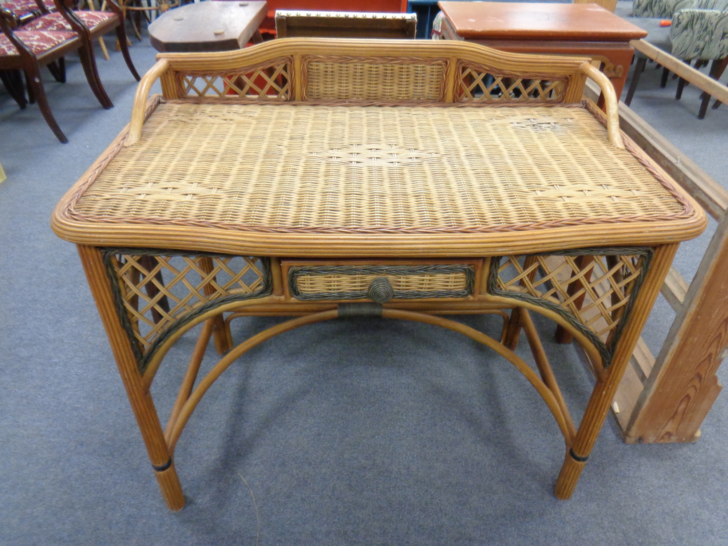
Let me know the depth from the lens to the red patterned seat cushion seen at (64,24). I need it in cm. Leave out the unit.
338.5
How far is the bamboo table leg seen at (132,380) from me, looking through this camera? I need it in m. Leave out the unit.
1.209
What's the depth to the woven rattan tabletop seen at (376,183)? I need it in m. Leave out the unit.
1.140
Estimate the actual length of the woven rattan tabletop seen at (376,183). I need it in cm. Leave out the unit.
107.3
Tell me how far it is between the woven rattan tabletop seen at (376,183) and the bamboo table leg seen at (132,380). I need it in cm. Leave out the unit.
58.0
